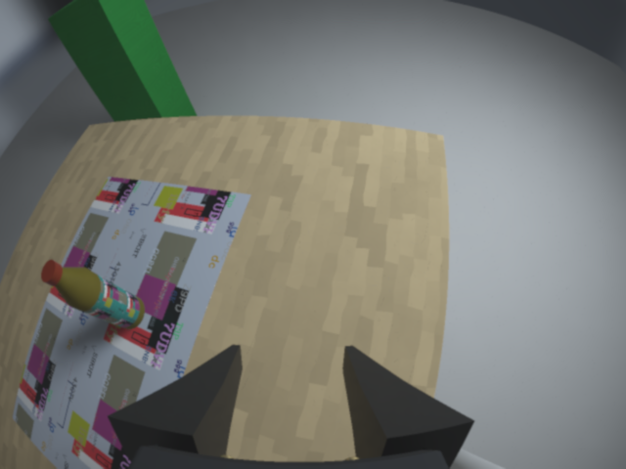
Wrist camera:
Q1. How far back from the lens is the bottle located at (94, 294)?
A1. About 11.7 inches.

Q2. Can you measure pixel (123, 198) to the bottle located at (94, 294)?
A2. Approximately 11.7 inches.

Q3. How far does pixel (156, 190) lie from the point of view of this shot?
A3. Somewhere near 20.6 inches.

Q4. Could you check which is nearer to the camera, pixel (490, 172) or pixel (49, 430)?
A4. Pixel (49, 430), it seems.

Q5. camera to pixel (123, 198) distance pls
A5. Looks like 20.6 inches.

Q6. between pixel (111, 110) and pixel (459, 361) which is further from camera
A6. I'd go with pixel (111, 110).

